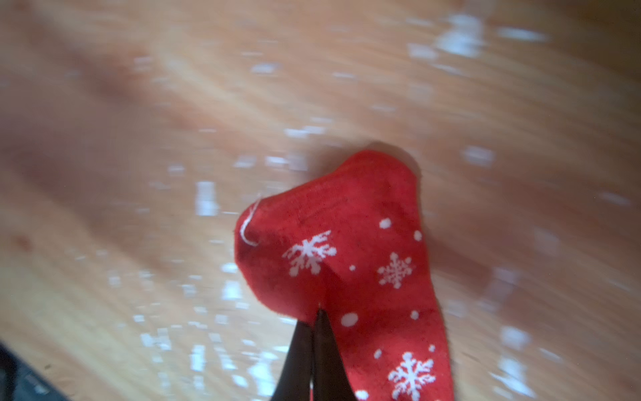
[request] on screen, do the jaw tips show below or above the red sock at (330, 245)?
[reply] Below.
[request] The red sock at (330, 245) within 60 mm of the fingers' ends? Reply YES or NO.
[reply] YES.
